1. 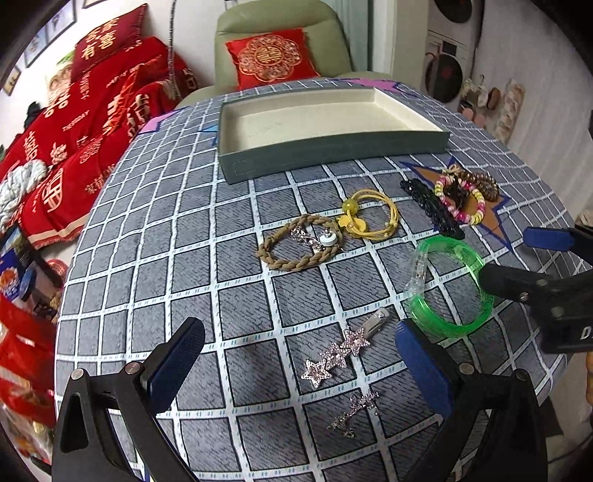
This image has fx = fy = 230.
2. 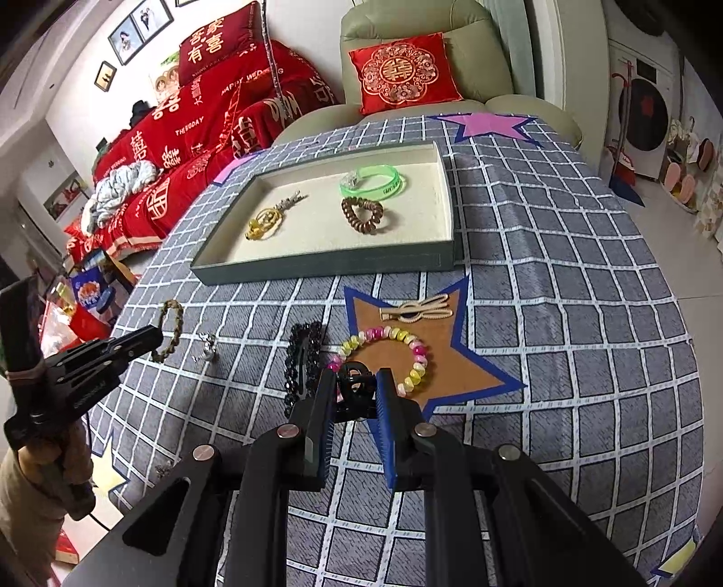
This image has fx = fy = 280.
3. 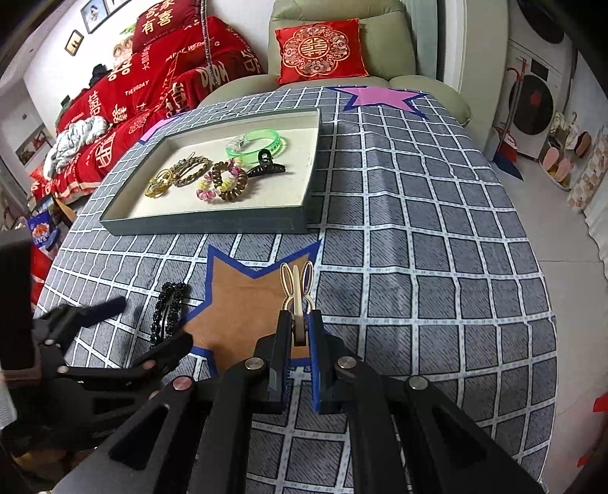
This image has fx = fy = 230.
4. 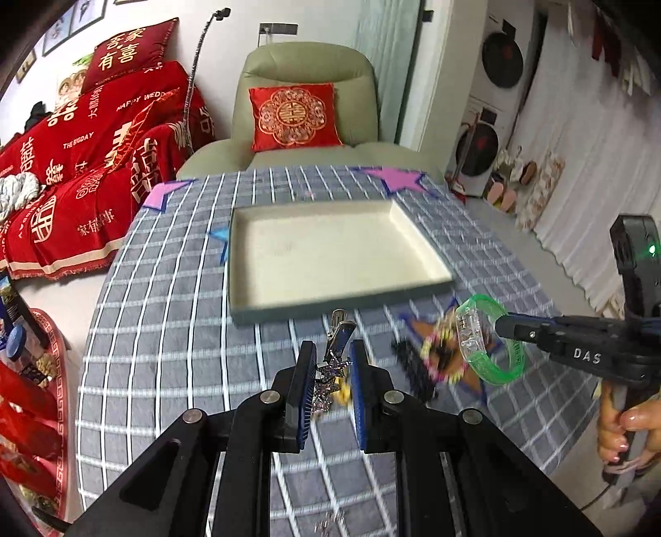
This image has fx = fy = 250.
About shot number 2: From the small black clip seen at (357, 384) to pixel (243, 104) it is 126.0 cm.
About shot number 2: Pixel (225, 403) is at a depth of 21.2 cm.
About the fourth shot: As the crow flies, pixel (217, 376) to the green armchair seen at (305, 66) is 142.6 cm.
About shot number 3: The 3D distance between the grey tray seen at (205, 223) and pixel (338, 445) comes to 21.5 cm.
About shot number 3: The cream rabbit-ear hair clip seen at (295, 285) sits 13.8 cm from the camera.
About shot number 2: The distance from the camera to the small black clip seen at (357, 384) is 11.9 cm.
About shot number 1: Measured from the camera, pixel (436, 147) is 23.8 cm away.
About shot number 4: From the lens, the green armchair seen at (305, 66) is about 96.7 cm away.
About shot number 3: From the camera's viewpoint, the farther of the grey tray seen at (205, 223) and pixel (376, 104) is pixel (376, 104).
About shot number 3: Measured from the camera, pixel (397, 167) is 24.0 cm away.
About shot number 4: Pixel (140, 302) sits 27.0 cm from the camera.
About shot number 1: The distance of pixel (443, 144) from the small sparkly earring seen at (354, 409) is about 31.3 cm.
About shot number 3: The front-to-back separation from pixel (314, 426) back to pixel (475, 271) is 3.7 cm.
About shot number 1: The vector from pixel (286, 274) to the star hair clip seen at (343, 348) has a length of 6.3 cm.
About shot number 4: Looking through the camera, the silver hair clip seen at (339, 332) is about 12.3 cm away.
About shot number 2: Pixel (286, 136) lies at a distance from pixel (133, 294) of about 70.3 cm.
